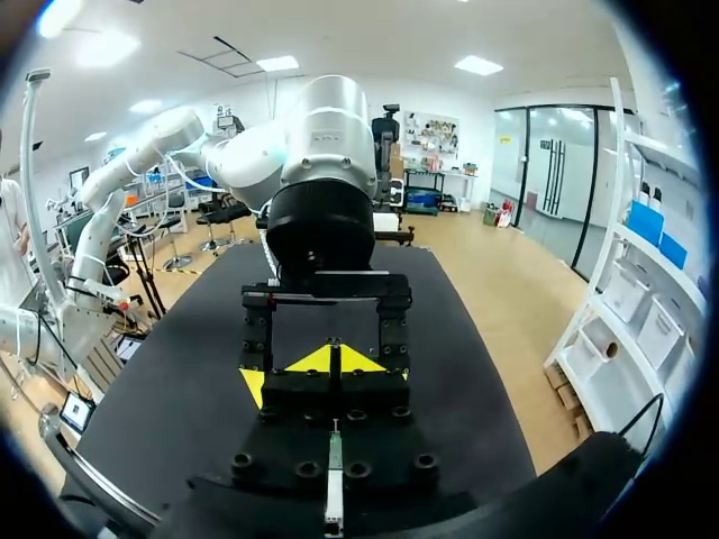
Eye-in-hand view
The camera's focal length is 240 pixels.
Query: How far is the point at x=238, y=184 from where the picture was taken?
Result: Close to 0.267 metres.
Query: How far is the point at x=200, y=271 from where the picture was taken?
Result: Close to 2.119 metres.
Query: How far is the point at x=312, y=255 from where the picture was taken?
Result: Close to 0.153 metres.
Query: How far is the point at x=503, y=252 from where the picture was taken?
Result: Close to 2.475 metres.
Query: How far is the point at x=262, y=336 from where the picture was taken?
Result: Close to 0.169 metres.
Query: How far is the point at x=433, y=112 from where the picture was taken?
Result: Close to 3.449 metres.
